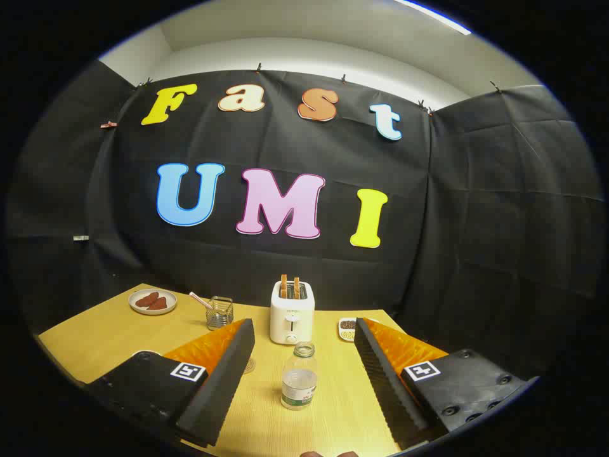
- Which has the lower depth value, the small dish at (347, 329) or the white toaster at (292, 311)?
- the white toaster
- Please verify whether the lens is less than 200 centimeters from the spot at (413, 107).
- yes
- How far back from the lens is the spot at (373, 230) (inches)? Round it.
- approximately 35 inches
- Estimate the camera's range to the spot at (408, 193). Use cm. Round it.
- approximately 93 centimeters
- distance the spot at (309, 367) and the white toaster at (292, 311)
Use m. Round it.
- approximately 0.25 meters
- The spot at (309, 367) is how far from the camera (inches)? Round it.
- approximately 10 inches
